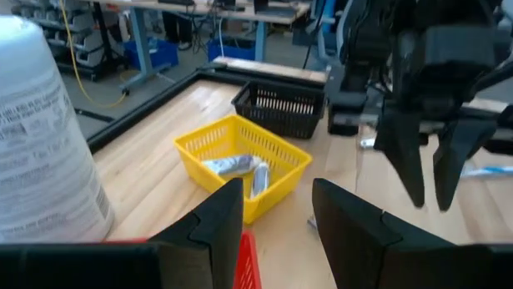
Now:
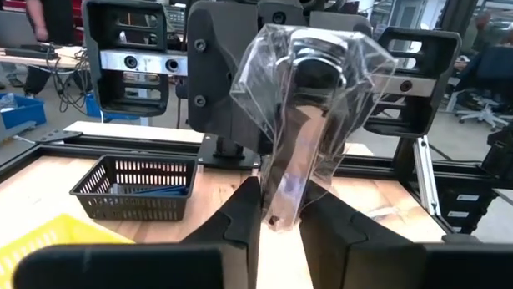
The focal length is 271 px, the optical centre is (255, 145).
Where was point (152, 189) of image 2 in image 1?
[286, 111]
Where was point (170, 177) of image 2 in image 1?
[300, 105]
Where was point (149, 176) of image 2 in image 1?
[283, 102]
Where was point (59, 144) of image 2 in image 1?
[212, 72]
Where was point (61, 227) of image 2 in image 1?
[229, 124]
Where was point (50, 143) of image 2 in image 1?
[206, 70]
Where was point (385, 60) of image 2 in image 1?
moved
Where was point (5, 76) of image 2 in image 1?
[150, 22]
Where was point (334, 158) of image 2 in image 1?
moved
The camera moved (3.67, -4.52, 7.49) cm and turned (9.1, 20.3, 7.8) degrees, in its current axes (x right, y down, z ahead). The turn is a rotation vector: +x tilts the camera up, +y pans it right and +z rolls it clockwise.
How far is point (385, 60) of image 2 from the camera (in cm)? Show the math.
Match in image 1: it moved, so can't triangulate
Depth by eye ≈ 7.6 cm
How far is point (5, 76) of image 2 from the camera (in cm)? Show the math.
Match in image 1: (150, 22)
Lens distortion: small
Without the rotation = (150, 22) rotated by (-9.1, -20.3, -7.8) degrees = (10, 73)
Parallax in x = 10 − 5 = 5 px, too small to triangulate
Depth by eye ≈ 294.4 cm
